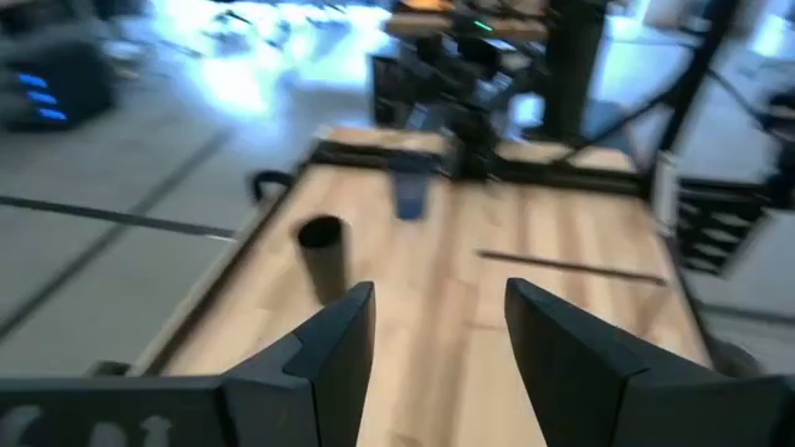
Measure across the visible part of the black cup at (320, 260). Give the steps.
Actual size ≈ 5.5 cm
Edges: (304, 261), (344, 259)
Size in the image = sqrt((344 - 304)^2 + (261 - 259)^2) = 40 px
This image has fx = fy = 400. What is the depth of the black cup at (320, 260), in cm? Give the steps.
Depth = focal length * actual size / size in the image = 400 * 5.5 / 40 = 55.0 cm
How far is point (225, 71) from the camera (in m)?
3.619
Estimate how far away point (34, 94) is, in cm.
265.8
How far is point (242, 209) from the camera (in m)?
2.120
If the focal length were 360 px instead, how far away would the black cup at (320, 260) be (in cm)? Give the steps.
Depth = focal length * actual size / size in the image = 360 * 5.5 / 40 = 49.5 cm
